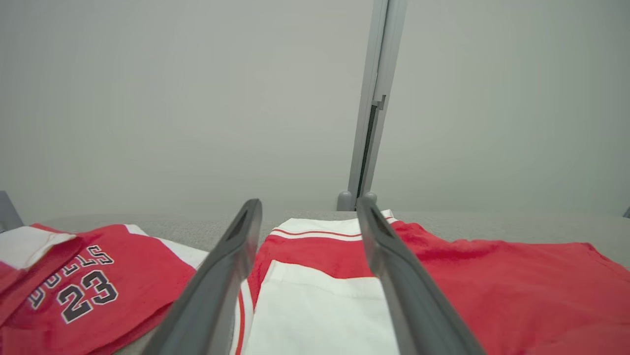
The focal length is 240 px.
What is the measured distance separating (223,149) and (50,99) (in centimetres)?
40.1

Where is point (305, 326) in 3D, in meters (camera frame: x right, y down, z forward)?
(-0.008, 0.108, 0.189)

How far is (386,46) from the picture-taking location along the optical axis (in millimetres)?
541

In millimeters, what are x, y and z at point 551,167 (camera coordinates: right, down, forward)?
(721, -67, 712)

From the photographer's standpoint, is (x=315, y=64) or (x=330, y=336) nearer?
(x=330, y=336)

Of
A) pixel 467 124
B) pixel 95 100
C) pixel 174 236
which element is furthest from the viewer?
pixel 467 124

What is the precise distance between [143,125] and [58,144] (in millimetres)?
230

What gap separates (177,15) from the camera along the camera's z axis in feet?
1.568

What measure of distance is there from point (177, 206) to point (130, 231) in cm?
47.9

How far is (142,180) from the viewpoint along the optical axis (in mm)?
633

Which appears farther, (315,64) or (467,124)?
(467,124)

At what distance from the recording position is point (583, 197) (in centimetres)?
77.6

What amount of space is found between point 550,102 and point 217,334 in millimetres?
897

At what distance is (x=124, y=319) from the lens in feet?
0.563

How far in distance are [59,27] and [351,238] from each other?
71.8 cm

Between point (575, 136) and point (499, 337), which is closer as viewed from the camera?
point (499, 337)

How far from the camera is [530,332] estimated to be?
0.618 ft

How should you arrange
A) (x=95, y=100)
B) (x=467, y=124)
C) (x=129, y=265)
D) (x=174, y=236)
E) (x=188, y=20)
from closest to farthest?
(x=129, y=265), (x=174, y=236), (x=188, y=20), (x=95, y=100), (x=467, y=124)

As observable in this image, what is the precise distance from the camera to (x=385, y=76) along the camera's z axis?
0.569 m

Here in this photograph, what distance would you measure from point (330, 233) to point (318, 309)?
3.96 inches

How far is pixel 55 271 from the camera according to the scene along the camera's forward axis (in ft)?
0.601

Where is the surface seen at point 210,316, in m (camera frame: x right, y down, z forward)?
(-0.026, 0.032, 0.059)

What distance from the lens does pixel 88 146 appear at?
1.898 ft
